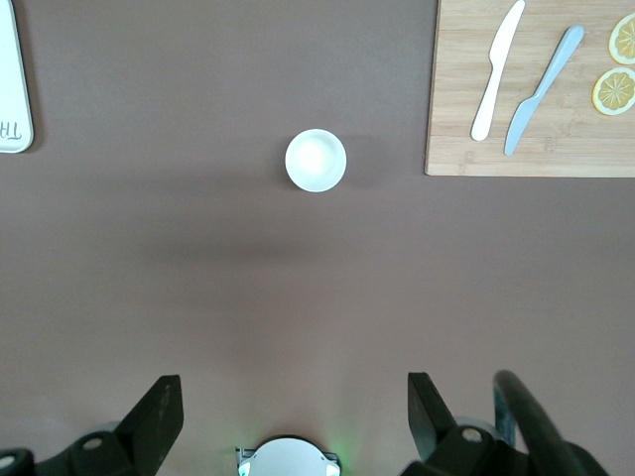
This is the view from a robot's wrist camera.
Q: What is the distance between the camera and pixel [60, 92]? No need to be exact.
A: 53 cm
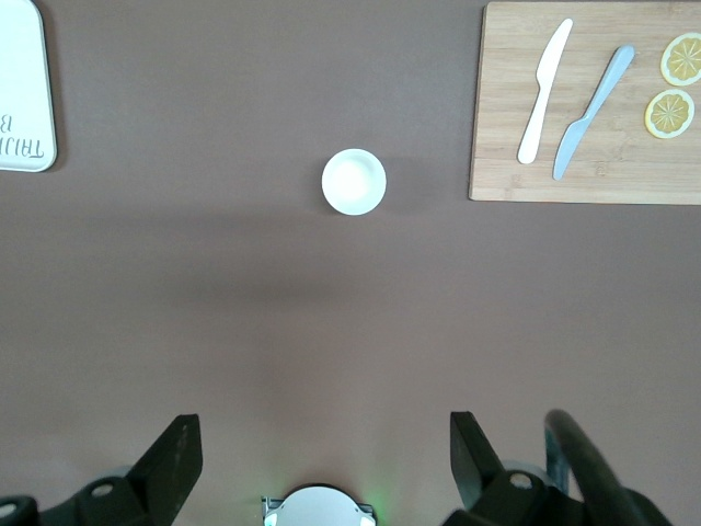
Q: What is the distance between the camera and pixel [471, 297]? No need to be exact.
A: 61 cm
